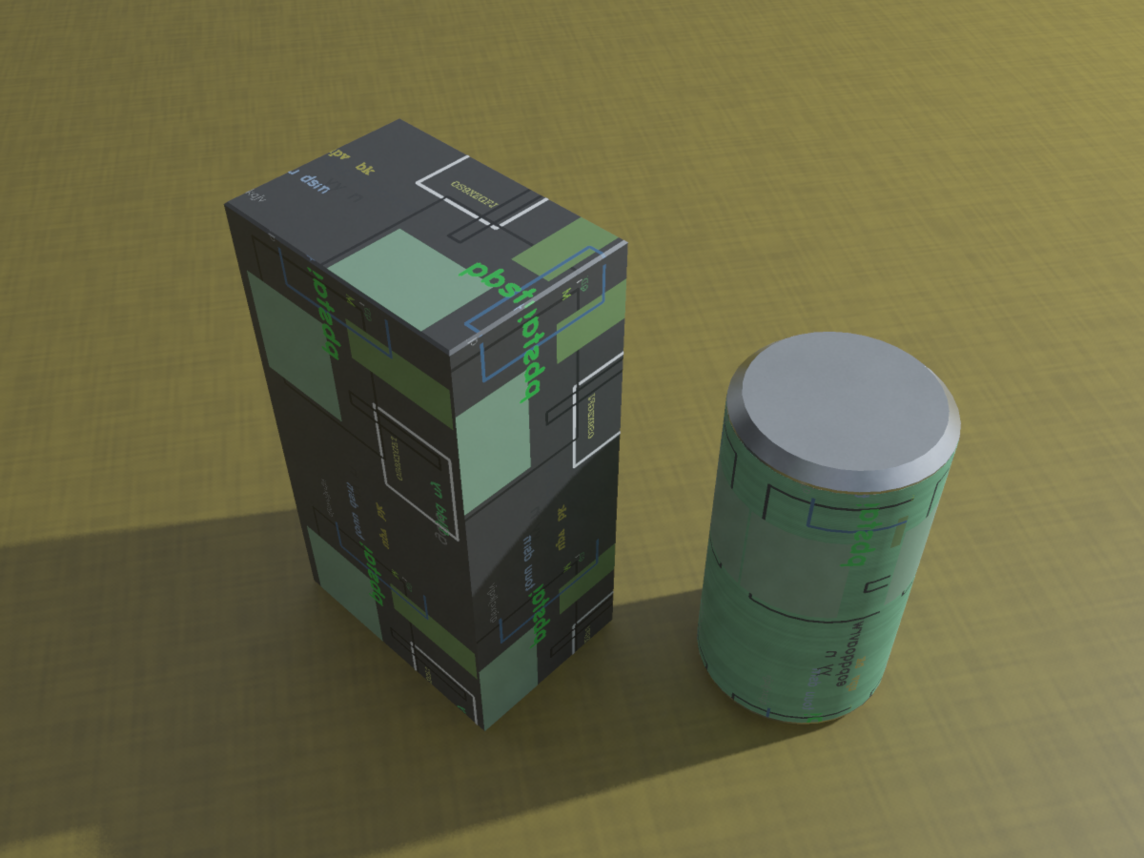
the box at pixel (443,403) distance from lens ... 29.6cm
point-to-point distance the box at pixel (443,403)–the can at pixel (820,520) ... 10.9cm
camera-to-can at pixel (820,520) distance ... 32.6cm
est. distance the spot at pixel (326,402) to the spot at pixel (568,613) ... 11.2cm
